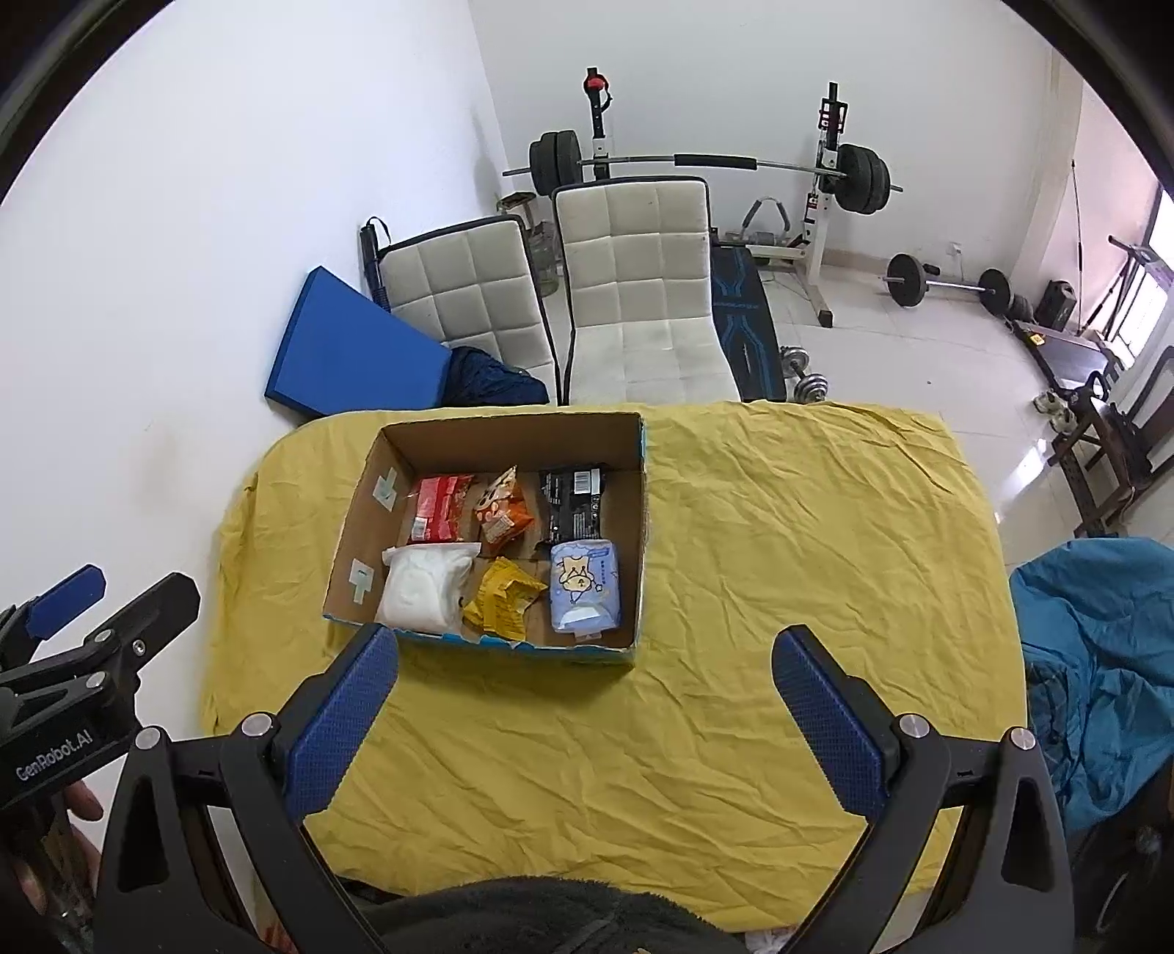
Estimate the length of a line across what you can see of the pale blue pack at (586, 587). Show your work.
Real span: about 7.0 cm
Edges: (550, 591), (618, 585)
Span in pixels = sqrt((618 - 550)^2 + (591 - 585)^2) = 68 px
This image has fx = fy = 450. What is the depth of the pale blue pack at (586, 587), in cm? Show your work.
Distance from the camera = focal length * real span / span in pixels = 450 * 7.0 / 68 = 46.3 cm
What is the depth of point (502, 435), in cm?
52.5
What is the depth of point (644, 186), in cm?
89.2
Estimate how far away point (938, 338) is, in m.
1.609
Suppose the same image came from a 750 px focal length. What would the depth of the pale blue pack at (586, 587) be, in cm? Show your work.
Distance from the camera = focal length * real span / span in pixels = 750 * 7.0 / 68 = 77.2 cm
